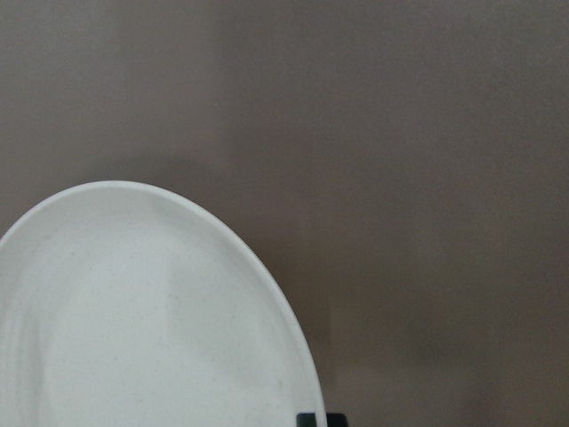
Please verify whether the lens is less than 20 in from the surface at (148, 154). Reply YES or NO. YES
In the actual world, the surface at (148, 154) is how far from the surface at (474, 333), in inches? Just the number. 7.0
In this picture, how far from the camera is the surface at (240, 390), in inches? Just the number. 7.0
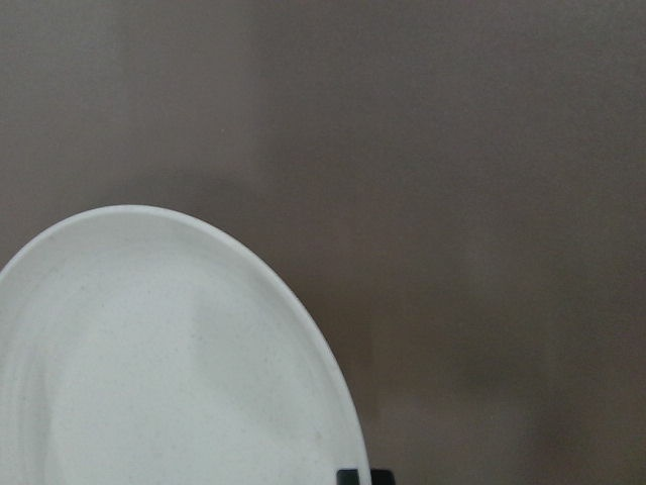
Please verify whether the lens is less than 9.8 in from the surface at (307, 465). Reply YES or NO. YES
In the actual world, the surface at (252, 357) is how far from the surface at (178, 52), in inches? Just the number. 5.9
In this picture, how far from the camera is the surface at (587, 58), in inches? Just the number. 6.4
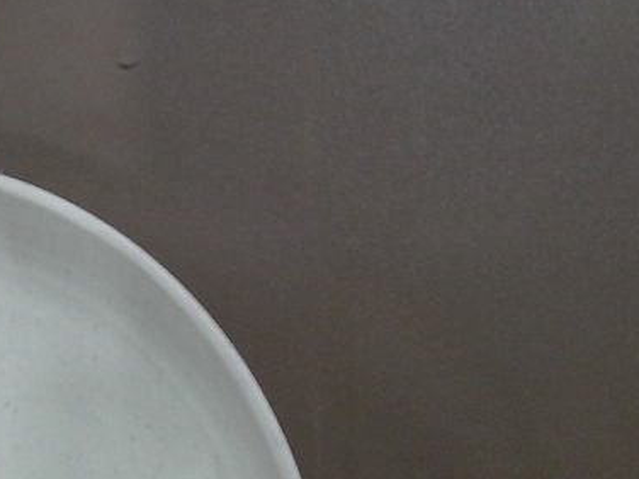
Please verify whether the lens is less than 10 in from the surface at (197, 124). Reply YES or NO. YES
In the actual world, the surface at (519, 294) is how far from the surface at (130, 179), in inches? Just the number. 3.5
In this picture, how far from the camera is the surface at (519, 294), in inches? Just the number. 6.6
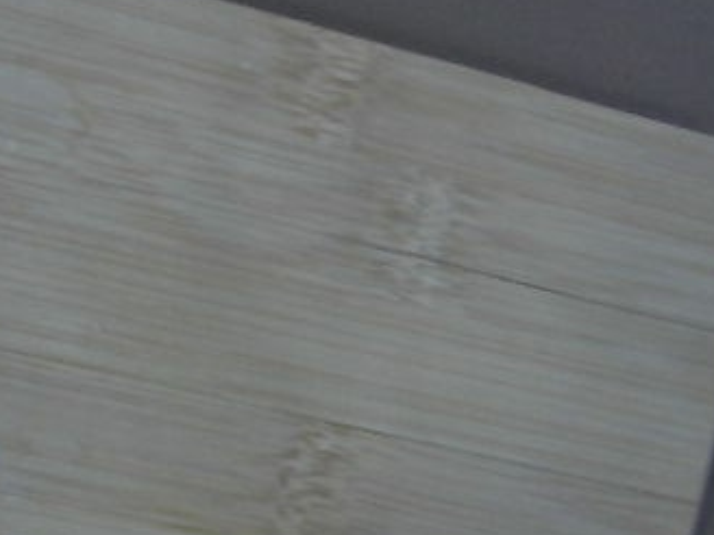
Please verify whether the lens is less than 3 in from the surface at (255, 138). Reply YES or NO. NO
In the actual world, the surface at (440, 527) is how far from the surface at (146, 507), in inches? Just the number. 2.2
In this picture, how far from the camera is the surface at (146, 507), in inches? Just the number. 7.3
